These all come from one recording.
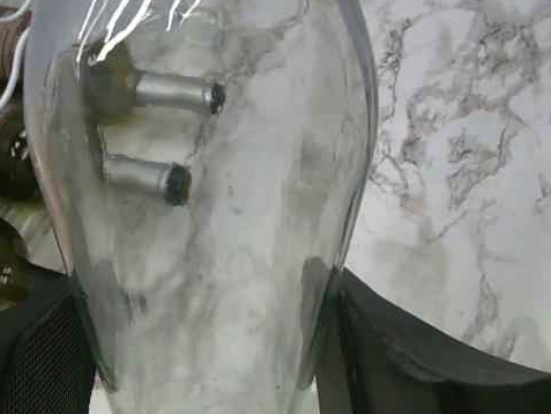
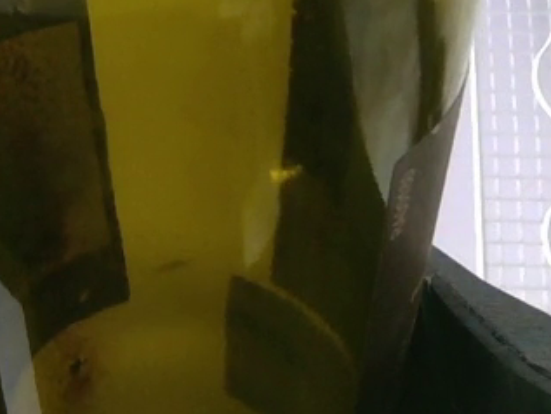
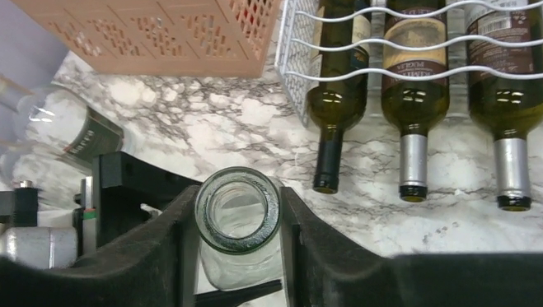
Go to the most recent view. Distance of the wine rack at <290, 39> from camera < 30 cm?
Nope.
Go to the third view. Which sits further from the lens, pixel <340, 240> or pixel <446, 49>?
Pixel <446, 49> is further away.
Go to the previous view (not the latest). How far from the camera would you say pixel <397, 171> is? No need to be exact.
7 cm or so.
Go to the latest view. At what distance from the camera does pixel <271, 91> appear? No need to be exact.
I'd estimate 53 cm.
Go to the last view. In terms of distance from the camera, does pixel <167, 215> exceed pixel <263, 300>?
Nope.
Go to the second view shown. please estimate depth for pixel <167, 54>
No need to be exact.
It's about 5 cm away.
